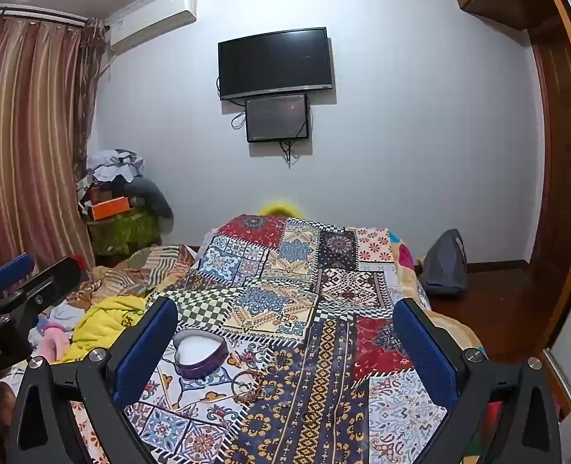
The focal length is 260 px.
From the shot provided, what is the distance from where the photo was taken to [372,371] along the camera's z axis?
32.7 cm

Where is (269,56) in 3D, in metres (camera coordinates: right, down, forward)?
(-0.096, -1.100, 1.330)

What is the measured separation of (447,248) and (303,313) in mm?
1349

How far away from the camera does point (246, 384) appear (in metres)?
0.354

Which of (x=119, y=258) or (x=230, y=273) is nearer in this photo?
(x=230, y=273)

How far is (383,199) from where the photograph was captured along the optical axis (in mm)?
1579

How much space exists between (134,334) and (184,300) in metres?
0.554

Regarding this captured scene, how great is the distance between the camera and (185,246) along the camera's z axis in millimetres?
1217

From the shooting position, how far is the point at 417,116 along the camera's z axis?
135.0 cm

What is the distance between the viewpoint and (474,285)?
1454 millimetres

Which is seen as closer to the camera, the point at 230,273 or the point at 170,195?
the point at 230,273

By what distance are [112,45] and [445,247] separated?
302.6 centimetres

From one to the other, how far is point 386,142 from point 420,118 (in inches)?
11.52

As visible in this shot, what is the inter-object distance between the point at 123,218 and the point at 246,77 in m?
1.244

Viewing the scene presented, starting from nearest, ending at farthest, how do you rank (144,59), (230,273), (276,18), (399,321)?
(399,321)
(230,273)
(276,18)
(144,59)

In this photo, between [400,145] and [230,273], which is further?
[400,145]

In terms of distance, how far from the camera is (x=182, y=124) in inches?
64.41

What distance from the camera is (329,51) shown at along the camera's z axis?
4.241 feet

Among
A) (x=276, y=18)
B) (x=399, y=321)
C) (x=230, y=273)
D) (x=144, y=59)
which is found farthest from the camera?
(x=144, y=59)

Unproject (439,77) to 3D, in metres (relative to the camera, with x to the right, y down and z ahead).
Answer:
(1.017, -1.009, 1.225)

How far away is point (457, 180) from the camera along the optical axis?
1425mm

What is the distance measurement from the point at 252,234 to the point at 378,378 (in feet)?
2.380

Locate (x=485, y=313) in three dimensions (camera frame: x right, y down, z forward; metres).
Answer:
(1.244, 0.513, 1.168)
